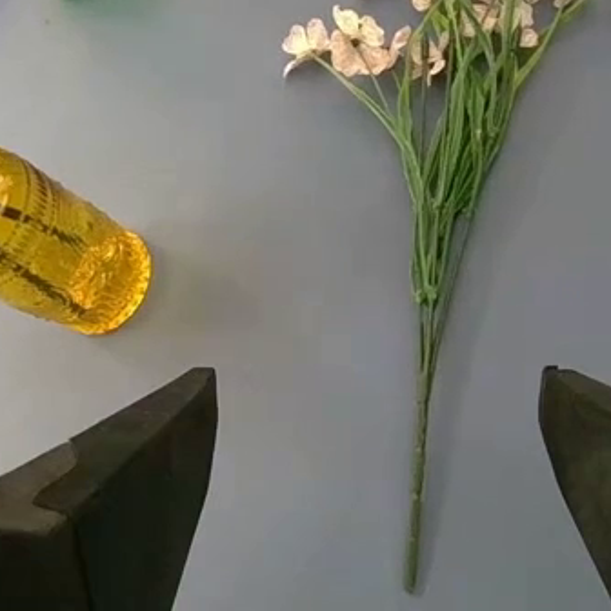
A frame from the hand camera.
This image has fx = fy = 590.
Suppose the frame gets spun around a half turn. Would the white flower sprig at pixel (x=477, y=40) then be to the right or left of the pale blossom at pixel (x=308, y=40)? Left.
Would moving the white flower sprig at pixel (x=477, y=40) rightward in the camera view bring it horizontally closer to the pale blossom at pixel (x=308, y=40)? No.
